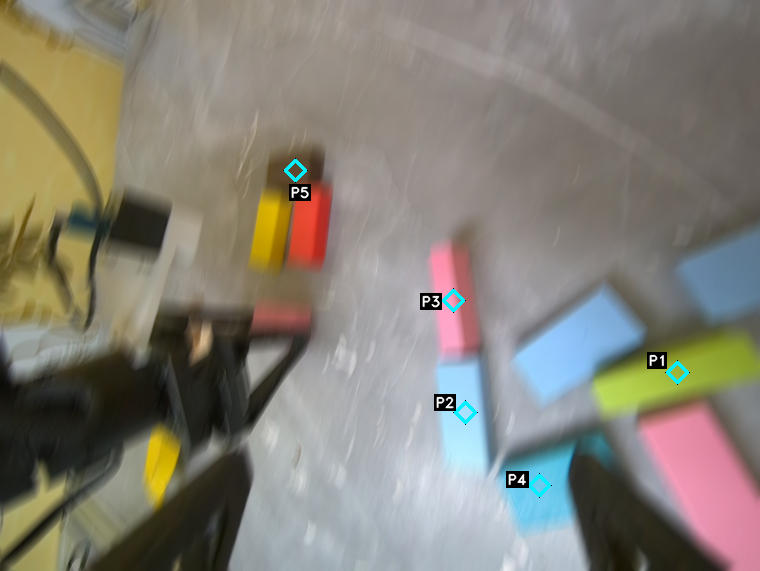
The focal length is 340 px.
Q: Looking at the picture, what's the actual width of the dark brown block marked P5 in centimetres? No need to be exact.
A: about 3cm
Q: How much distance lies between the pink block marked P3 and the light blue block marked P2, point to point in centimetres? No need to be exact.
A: about 6cm
